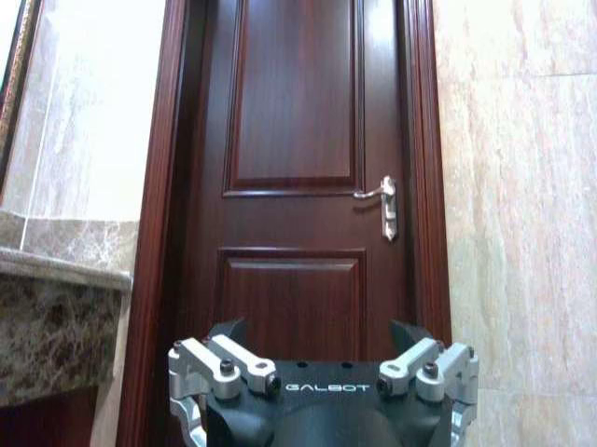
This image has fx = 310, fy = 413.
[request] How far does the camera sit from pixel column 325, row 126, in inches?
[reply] 37.8 inches
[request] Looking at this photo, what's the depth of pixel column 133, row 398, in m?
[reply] 0.763 meters
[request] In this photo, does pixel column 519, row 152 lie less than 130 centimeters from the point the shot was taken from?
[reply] Yes
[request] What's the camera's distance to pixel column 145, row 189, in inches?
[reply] 33.9 inches
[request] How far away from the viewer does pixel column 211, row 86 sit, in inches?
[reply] 40.8 inches
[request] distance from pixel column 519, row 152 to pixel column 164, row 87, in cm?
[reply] 100.5 centimeters
